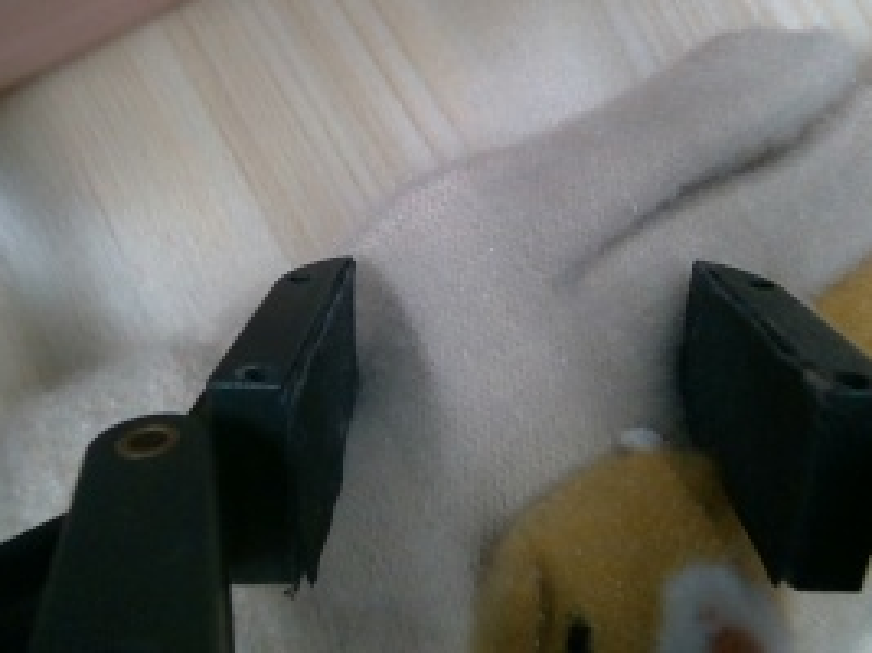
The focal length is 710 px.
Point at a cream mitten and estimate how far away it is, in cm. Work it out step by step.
Position in the image: (765, 164)
Endpoints: (464, 163), (671, 385)
Span in the image = √((671 − 464)² + (385 − 163)²) = 304 px
Actual span ≈ 4.4 cm
Distance = focal length × actual span / span in the image = 710 × 4.4 / 304 = 10.3 cm
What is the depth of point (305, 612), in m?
0.10
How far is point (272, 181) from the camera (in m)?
0.13
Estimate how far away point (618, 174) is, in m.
0.10
